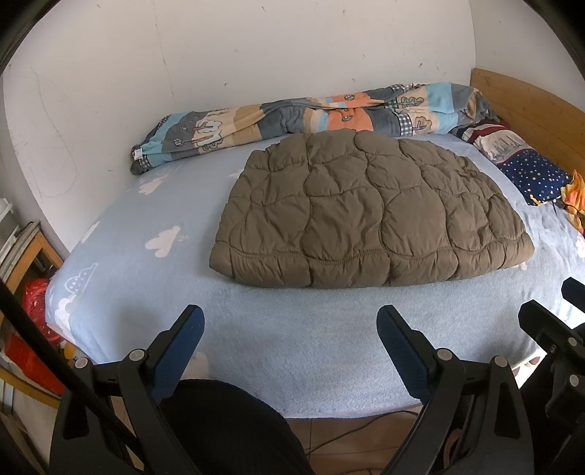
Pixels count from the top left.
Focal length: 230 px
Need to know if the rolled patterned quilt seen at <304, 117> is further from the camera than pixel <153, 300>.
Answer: yes
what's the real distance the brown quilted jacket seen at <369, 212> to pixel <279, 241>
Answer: 121 mm
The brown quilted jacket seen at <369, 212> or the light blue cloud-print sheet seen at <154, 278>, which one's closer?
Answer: the brown quilted jacket
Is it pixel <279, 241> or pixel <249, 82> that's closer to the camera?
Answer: pixel <279, 241>
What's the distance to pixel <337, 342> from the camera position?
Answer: 259 mm
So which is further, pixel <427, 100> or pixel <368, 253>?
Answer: pixel <427, 100>
